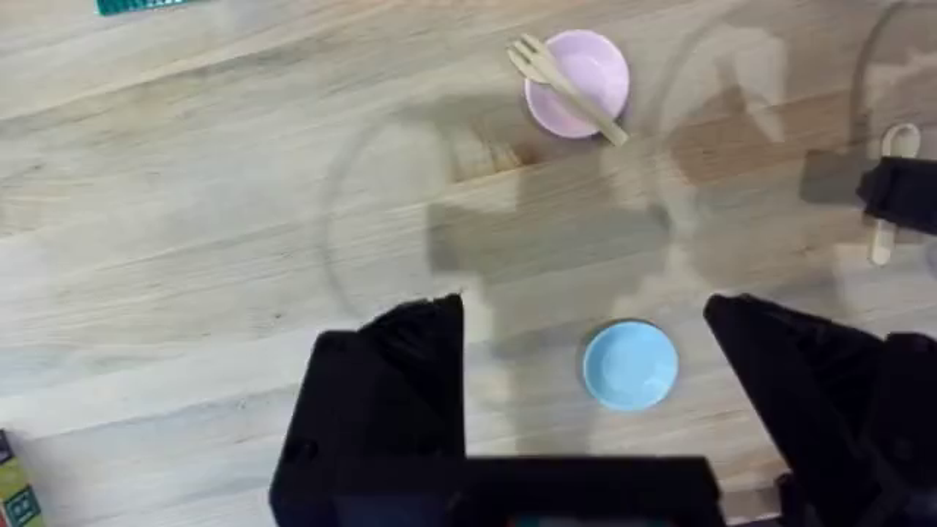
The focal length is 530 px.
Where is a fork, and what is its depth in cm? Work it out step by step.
Position in the image: (532, 57)
Edge pixels: (516, 41), (620, 145)
Apparent span = √((620 - 516)² + (145 - 41)²) = 147 px
Actual span ≈ 11.3 cm
Depth = focal length · actual span / apparent span = 530 · 11.3 / 147 = 40.7 cm
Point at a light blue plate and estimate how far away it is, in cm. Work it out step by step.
Position in the image: (630, 360)
Edge pixels: (583, 365), (677, 365)
Apparent span = 677 - 583 = 94 px
Actual span ≈ 7.8 cm
Depth = focal length · actual span / apparent span = 530 · 7.8 / 94 = 44.0 cm
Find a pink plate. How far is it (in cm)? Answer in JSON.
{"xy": [590, 59], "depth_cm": 41.0}
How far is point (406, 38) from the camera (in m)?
0.418
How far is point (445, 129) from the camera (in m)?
0.430
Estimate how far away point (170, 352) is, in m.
0.473
